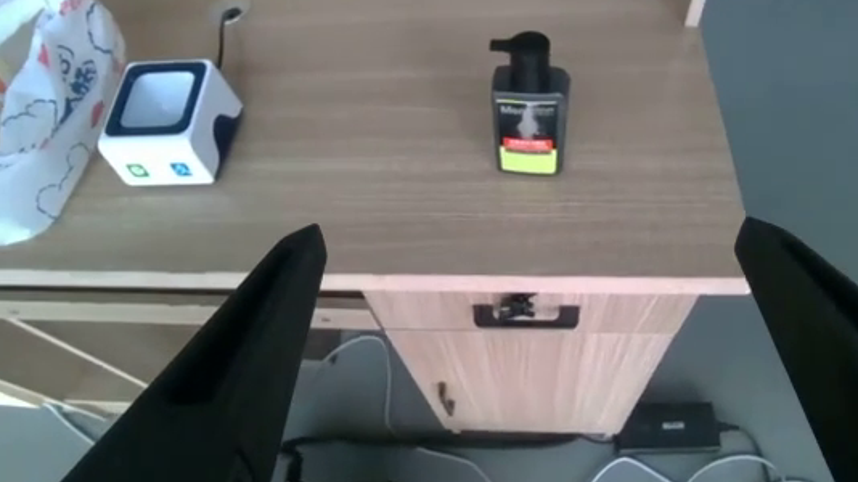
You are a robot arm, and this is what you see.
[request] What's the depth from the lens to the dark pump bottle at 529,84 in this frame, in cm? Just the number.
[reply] 41.3
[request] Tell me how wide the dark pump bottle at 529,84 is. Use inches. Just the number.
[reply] 2.4
